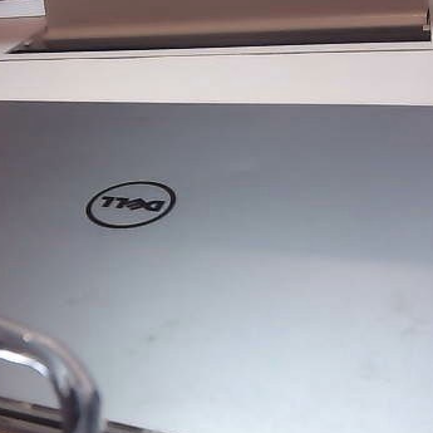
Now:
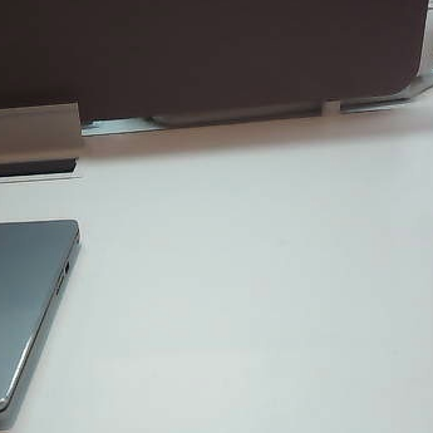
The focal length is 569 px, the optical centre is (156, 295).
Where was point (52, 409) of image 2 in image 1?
out of view
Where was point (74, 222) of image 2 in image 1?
out of view
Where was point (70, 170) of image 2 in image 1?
[426, 39]
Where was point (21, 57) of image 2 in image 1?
out of view
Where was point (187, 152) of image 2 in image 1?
out of view
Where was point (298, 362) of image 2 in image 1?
out of view
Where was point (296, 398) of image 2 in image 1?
out of view
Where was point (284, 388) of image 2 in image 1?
out of view
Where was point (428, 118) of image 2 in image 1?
out of view
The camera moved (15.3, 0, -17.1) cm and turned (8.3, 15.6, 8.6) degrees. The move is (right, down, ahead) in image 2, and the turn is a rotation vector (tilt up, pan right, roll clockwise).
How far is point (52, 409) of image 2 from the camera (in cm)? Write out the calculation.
Match in image 1: out of view, so can't triangulate
Depth by eye: about 32.3 cm
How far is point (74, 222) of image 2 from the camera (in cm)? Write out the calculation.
Match in image 1: out of view, so can't triangulate
Depth by eye: about 48.8 cm
